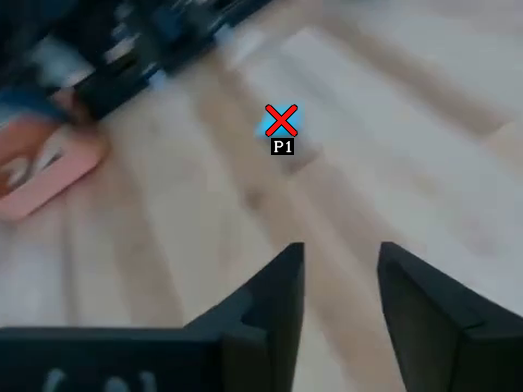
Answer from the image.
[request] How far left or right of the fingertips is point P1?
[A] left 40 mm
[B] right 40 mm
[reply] A
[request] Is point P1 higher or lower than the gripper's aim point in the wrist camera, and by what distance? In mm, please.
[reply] up 4 mm
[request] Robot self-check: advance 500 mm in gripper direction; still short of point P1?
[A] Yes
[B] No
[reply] B
